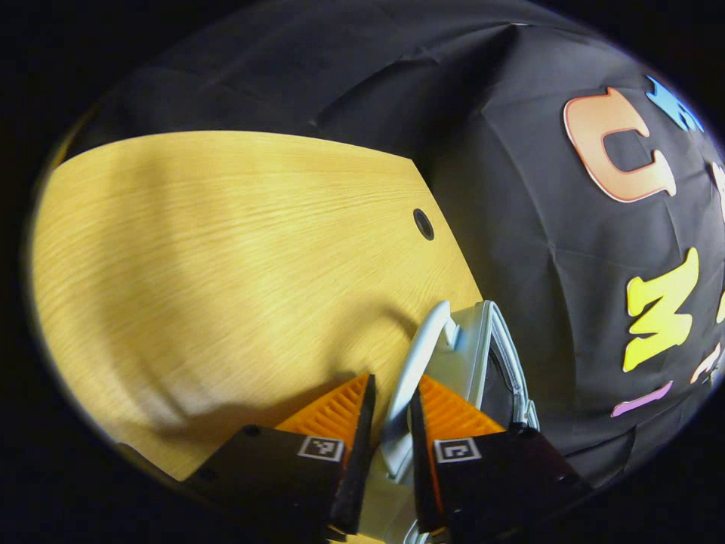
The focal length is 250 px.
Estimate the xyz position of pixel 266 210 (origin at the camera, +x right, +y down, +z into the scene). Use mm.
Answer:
(-56, -39, 125)

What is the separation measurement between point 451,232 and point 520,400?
0.345 metres

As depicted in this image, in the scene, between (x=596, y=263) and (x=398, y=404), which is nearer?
(x=398, y=404)

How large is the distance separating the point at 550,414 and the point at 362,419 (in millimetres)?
799

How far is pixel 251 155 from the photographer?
0.124m

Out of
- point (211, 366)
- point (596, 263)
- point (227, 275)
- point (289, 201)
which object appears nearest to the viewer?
point (211, 366)

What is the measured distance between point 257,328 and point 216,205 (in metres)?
0.070

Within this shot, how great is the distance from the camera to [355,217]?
0.620 ft

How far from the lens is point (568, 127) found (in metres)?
0.218

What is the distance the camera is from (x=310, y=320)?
125mm

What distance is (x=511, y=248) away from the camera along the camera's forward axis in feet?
1.200

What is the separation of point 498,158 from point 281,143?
1.138ft

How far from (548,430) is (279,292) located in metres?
0.976

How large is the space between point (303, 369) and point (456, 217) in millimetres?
392

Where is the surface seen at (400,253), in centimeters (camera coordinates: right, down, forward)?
(3.6, -2.0, 22.8)

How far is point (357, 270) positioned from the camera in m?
0.170

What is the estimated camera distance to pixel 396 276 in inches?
8.13

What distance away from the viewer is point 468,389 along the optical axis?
4.45 inches

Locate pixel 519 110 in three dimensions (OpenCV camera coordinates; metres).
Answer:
(0.250, -0.321, 0.250)

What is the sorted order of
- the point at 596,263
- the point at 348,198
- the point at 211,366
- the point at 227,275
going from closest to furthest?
1. the point at 211,366
2. the point at 227,275
3. the point at 348,198
4. the point at 596,263

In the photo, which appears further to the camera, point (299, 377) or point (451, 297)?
point (451, 297)

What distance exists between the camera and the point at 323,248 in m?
0.152

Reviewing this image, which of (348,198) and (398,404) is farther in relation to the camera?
(348,198)
